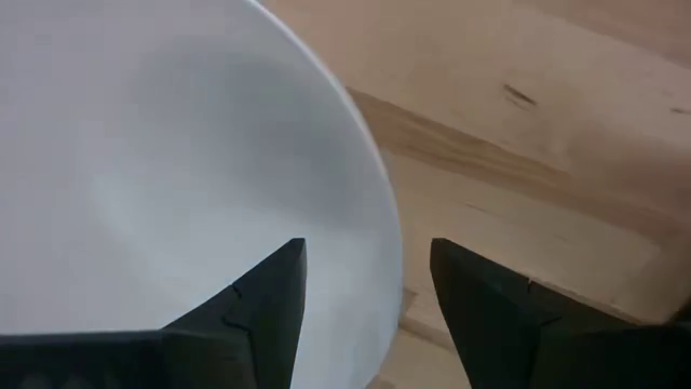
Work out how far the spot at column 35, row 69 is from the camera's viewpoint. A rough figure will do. 15 centimetres
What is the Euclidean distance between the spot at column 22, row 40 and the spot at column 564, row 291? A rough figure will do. 25 centimetres
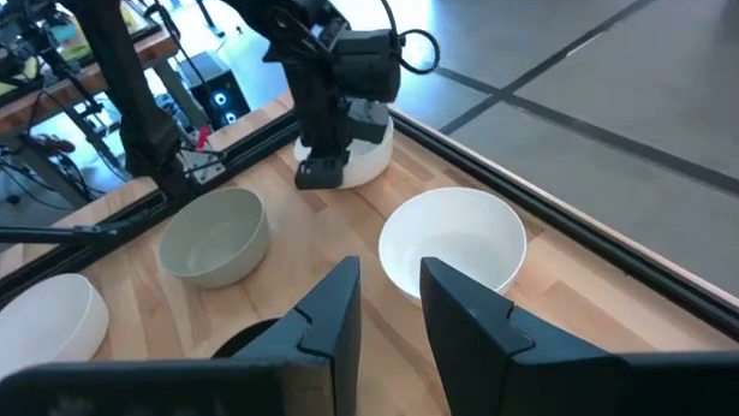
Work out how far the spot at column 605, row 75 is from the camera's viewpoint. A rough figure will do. 209 centimetres
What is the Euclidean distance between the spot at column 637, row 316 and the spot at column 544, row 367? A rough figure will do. 42 centimetres
